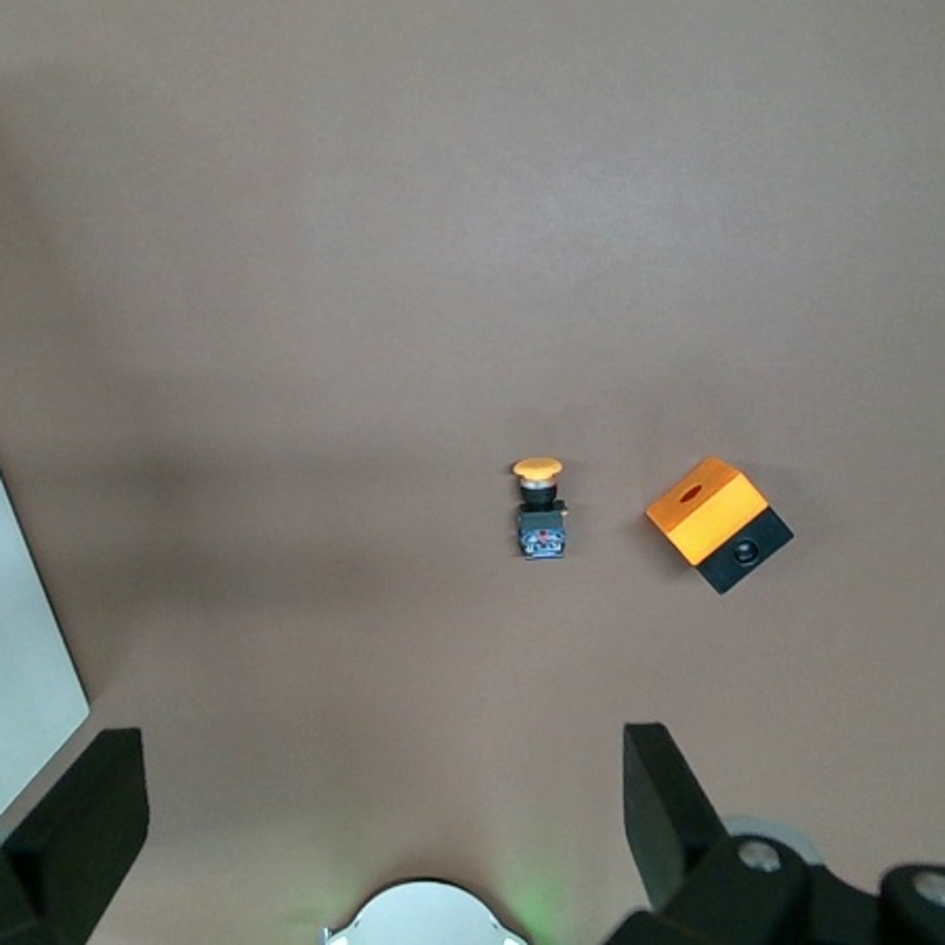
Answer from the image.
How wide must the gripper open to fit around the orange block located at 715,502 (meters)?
About 0.070 m

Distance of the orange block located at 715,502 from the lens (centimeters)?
About 59.2 cm

